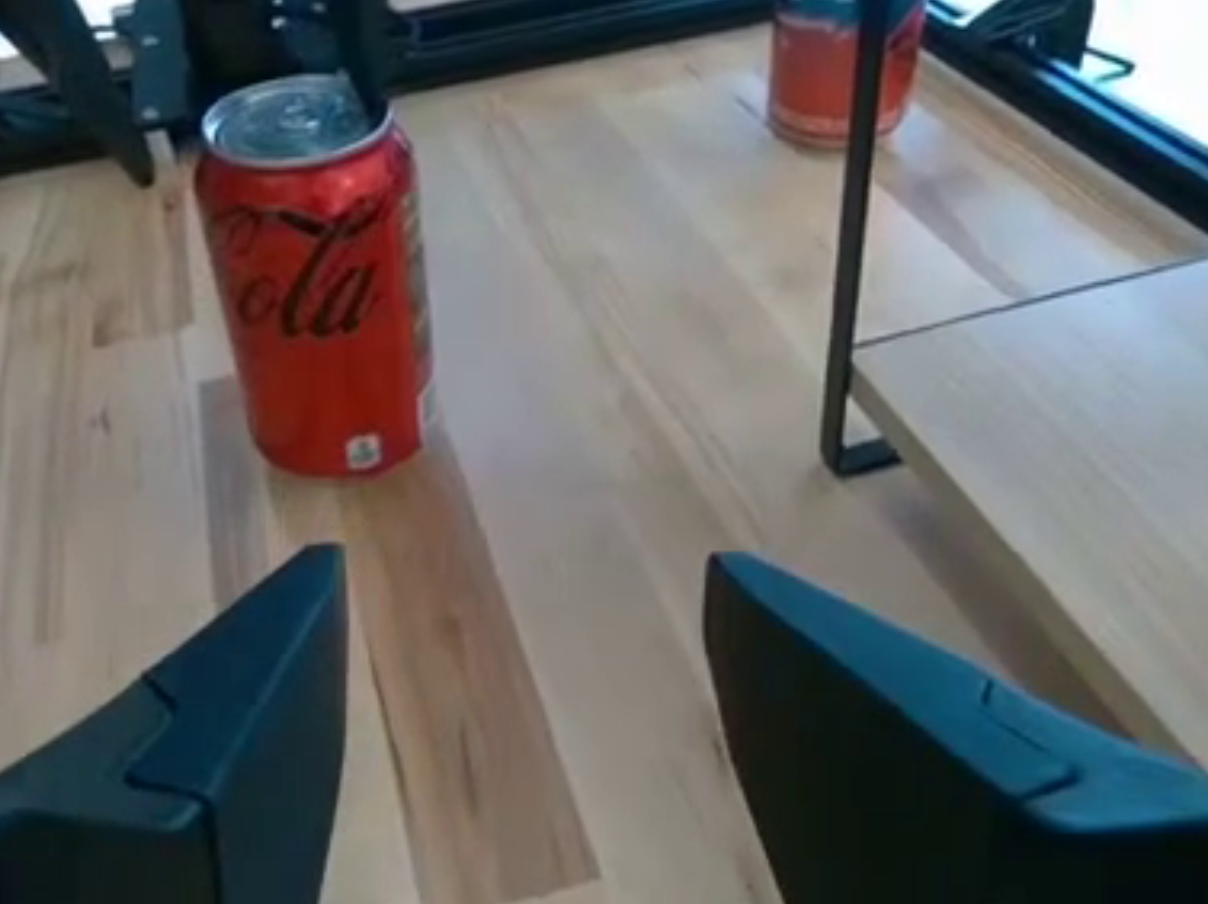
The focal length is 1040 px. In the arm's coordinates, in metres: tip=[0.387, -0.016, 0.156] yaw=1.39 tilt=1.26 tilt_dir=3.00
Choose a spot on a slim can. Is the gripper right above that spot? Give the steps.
Slim can: pixel (302, 181)
Going straight down, the gripper lands: below the image
Error right in the image ~ -0.057 m
Error up in the image ~ 0.185 m
Image right, in the arm's axes = (cos(yaw), sin(yaw)) = (cos(1.39), sin(1.39)) = (0.180, 0.984)
Image up, in the arm's axes = (-sin(yaw), cos(yaw)) = (-0.984, 0.180)
Move = error right * image right + error up * image up = -0.057 * (0.180, 0.984) + 0.185 * (-0.984, 0.180) = (-0.192, -0.023) m
Target = tip + move = (0.387, -0.016) + (-0.192, -0.023) = (0.195, -0.039) m
Length of the move = sqrt((-0.192)**2 + (-0.023)**2) = 0.193 m
Lined up (within 0.02 m)? 0.193 >= 0.02, so no
